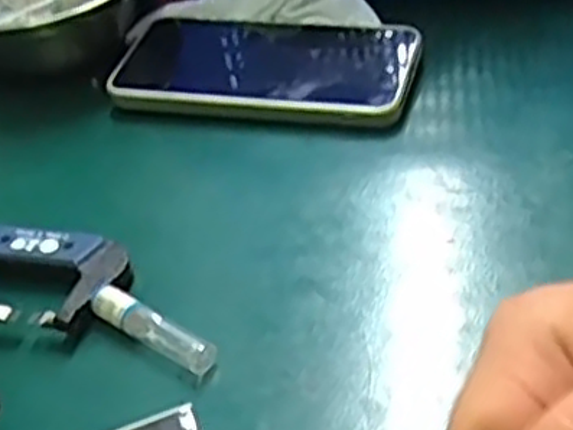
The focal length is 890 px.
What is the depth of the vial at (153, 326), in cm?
34.2
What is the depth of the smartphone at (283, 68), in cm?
46.3
